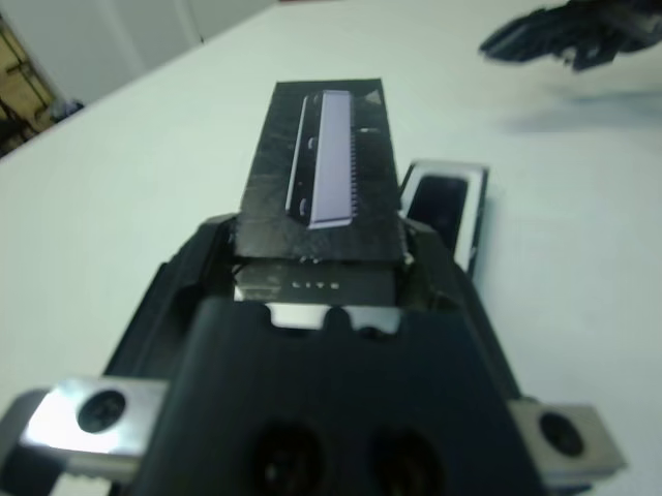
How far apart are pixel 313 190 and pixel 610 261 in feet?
0.600

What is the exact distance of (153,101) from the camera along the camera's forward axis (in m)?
0.455

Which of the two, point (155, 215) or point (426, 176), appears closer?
point (426, 176)

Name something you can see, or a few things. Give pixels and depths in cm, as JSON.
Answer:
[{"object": "lid", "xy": [331, 171], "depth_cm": 11.2}, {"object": "box", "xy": [475, 221], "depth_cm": 17.7}]

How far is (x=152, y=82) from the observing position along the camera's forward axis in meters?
0.516

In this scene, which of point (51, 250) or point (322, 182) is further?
point (51, 250)

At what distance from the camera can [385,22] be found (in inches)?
21.36

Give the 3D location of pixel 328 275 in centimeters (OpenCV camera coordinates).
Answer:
(0.4, 0.8, 9.5)

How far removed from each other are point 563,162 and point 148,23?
2936mm

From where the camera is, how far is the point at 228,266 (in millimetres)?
94

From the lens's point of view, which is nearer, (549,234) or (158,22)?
(549,234)

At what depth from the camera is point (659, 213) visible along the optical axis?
0.610 ft

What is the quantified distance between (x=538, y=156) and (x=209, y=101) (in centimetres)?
39.3

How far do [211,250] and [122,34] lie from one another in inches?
113.40

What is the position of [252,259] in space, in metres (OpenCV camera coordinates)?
(-0.019, 0.003, 0.093)

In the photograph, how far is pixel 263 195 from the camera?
10.7 cm

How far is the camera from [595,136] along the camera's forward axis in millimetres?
245

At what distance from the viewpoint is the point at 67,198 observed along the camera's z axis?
1.009 feet
